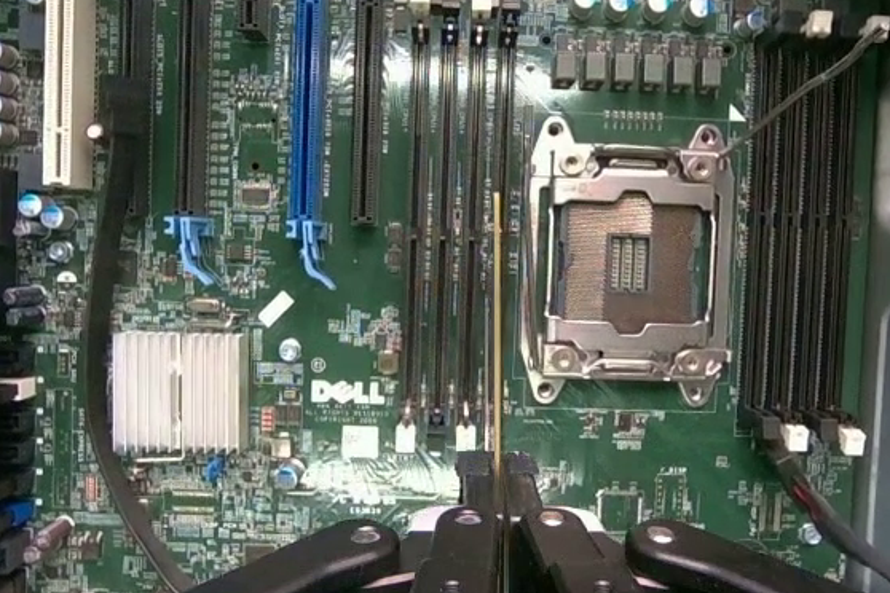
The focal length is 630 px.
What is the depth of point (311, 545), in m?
0.10
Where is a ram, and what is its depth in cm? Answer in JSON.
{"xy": [476, 257], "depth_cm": 22.4}
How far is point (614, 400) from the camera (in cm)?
23.1
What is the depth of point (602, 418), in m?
0.23
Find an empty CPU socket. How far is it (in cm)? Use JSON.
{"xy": [632, 268], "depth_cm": 22.8}
